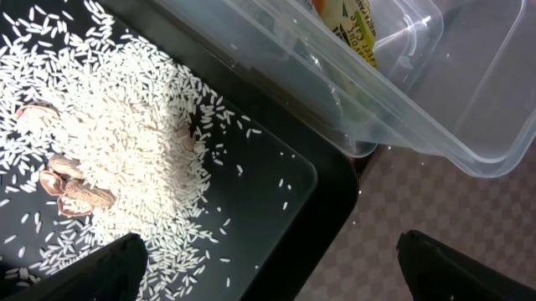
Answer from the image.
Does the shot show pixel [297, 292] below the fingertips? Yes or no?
yes
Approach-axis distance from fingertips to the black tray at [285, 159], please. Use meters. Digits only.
0.107
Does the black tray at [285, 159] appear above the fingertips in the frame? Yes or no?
yes
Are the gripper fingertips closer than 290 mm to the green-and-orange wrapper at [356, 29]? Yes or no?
yes
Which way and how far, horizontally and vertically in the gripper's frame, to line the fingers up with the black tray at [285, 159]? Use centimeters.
1.2 right; 2.1 down
